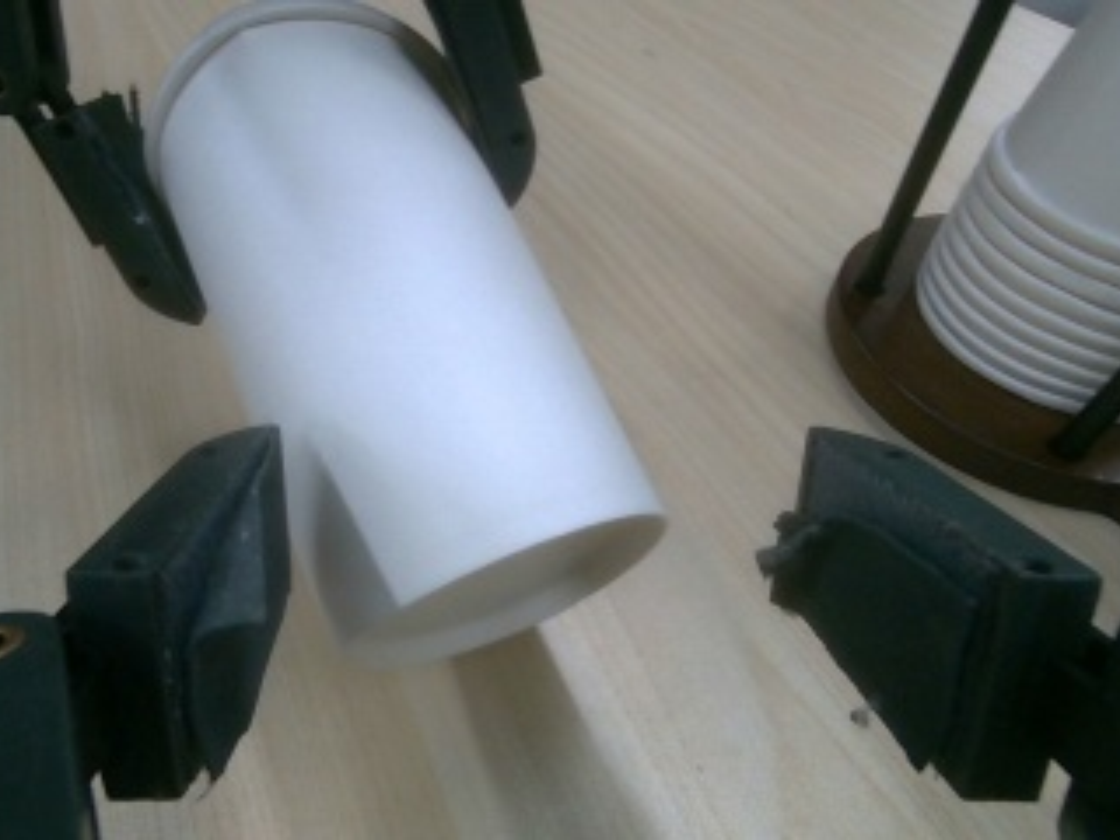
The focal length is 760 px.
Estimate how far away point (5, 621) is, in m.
0.062
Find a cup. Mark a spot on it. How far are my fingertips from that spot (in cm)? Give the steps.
Where the fingertips would meet: pixel (531, 464), depth ≈ 11.2 cm
Cup: pixel (474, 509), depth ≈ 9.2 cm
Ahead = object depth − fingertip depth = 9.2 − 11.2 = -2.0 cm
Right of the fingertips ≈ -0.8 cm
Down from the fingertips ≈ 0.4 cm
Total distance = √(ahead² + right² + down²) = √((-2.0)² + (-0.8)² + 0.4²) = 2.2 cm
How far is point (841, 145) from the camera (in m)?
0.286
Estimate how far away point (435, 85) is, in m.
0.125
